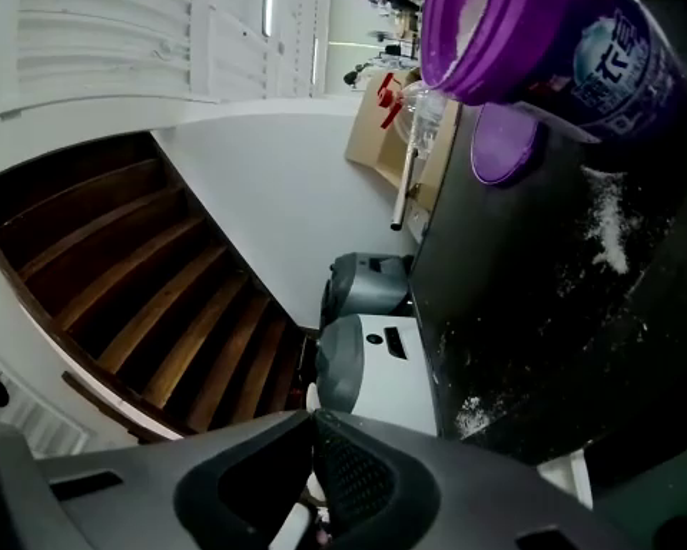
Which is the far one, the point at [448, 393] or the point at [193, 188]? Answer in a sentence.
Of the point at [448, 393] and the point at [193, 188], the more distant from the viewpoint is the point at [193, 188].
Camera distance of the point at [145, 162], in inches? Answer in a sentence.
The camera is separated from the point at [145, 162] by 40.5 inches.
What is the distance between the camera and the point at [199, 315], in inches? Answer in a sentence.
The distance from the camera to the point at [199, 315] is 47.0 inches.
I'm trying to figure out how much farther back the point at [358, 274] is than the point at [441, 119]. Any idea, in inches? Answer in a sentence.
The point at [358, 274] is farther from the camera than the point at [441, 119] by 23.7 inches.
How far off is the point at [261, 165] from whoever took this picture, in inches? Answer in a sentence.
The camera's distance to the point at [261, 165] comes out to 52.1 inches.
